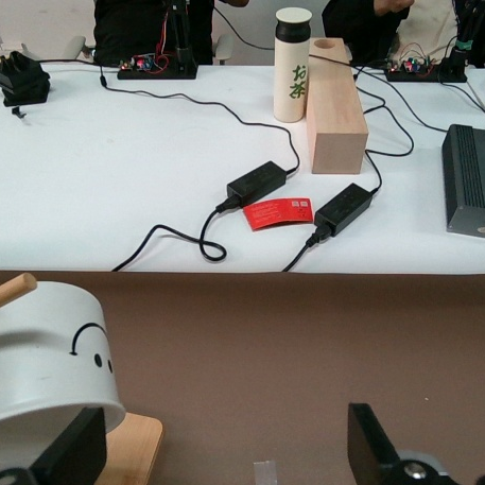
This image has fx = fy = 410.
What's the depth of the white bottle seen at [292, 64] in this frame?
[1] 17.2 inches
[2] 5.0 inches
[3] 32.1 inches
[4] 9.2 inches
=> [3]
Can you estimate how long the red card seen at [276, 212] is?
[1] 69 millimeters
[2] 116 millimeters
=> [2]
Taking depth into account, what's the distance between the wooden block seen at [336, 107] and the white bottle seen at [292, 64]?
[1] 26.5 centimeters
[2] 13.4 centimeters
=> [2]
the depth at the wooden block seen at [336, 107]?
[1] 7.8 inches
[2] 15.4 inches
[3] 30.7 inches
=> [3]
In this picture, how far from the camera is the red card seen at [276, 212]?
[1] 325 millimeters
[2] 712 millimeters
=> [2]
